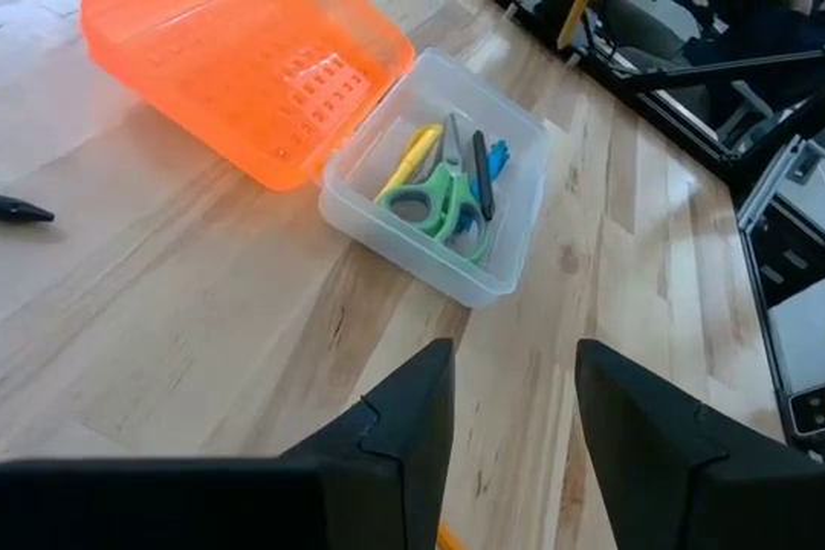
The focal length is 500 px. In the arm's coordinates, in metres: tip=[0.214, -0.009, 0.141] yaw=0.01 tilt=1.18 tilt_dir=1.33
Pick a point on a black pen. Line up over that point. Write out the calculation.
Black pen: at (17, 211)
Where the gripper would land: (315, 539)
Gap right in the picture ~ -0.156 m
Gap up in the picture ~ 0.101 m
Picture right, in the arm's axes = (cos(yaw), sin(yaw)) = (cos(0.01), sin(0.01)) = (1.000, 0.010)
Picture up, in the arm's axes = (-sin(yaw), cos(yaw)) = (-0.010, 1.000)
Move = gap right * picture right + gap up * picture up = -0.156 * (1.000, 0.010) + 0.101 * (-0.010, 1.000) = (-0.157, 0.099) m
Target = tip + move = (0.214, -0.009) + (-0.157, 0.099) = (0.057, 0.090) m
Length of the move = sqrt((-0.157)**2 + 0.099**2) = 0.186 m
Lined up to begin with (within 0.02 m)? 0.186 >= 0.02, so no
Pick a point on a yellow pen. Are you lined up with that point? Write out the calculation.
Yellow pen: at (428, 135)
Where the gripper would land: (315, 539)
Gap right in the picture ~ 0.015 m
Gap up in the picture ~ 0.280 m
Picture right, in the arm's axes = (cos(yaw), sin(yaw)) = (cos(0.01), sin(0.01)) = (1.000, 0.010)
Picture up, in the arm's axes = (-sin(yaw), cos(yaw)) = (-0.010, 1.000)
Move = gap right * picture right + gap up * picture up = 0.015 * (1.000, 0.010) + 0.280 * (-0.010, 1.000) = (0.012, 0.280) m
Target = tip + move = (0.214, -0.009) + (0.012, 0.280) = (0.226, 0.271) m
Length of the move = sqrt(0.012**2 + 0.280**2) = 0.280 m
Lined up (within 0.02 m)? 0.280 >= 0.02, so no
